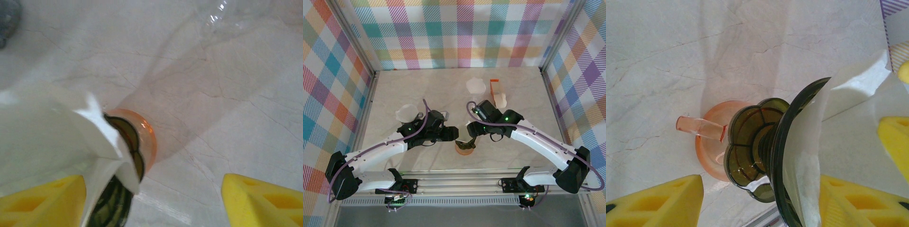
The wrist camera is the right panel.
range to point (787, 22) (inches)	12.7
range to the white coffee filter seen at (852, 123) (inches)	5.5
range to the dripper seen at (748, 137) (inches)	6.4
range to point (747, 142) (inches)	6.4
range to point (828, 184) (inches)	3.0
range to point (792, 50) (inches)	12.8
